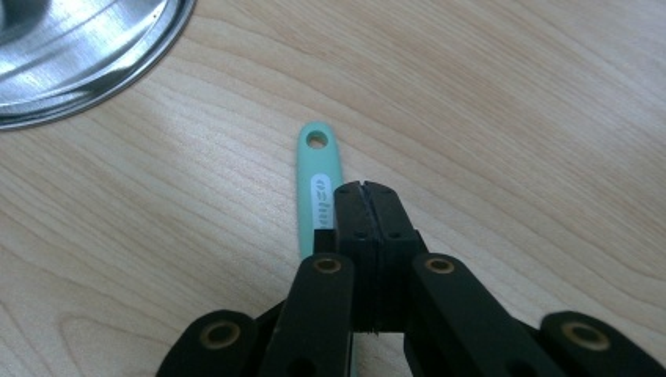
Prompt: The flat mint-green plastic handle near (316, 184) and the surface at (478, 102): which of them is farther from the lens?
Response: surface at (478, 102)

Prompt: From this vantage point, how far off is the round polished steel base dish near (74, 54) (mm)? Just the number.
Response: 132

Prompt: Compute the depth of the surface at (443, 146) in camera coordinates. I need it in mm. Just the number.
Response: 137

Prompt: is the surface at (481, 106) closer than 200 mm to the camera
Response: Yes

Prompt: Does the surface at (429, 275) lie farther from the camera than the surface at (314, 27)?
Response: No

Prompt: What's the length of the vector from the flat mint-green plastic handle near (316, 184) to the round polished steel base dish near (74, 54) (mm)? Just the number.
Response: 110

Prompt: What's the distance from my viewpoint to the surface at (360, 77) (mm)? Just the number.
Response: 143

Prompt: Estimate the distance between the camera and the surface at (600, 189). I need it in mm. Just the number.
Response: 137

